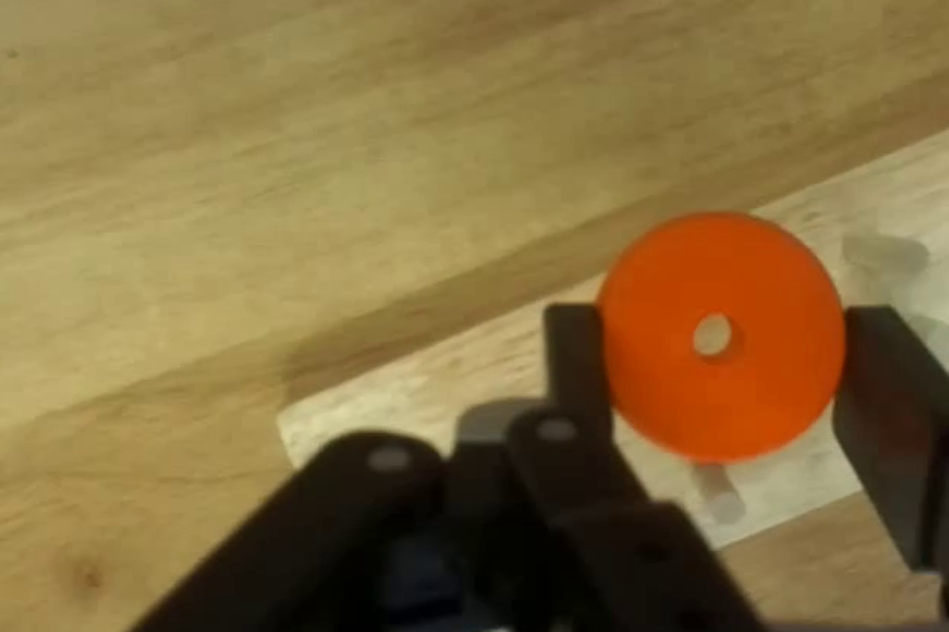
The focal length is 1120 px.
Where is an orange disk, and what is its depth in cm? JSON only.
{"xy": [718, 395], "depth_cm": 16.0}
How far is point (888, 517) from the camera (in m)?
0.146
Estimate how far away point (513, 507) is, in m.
0.119
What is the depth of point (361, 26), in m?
0.206
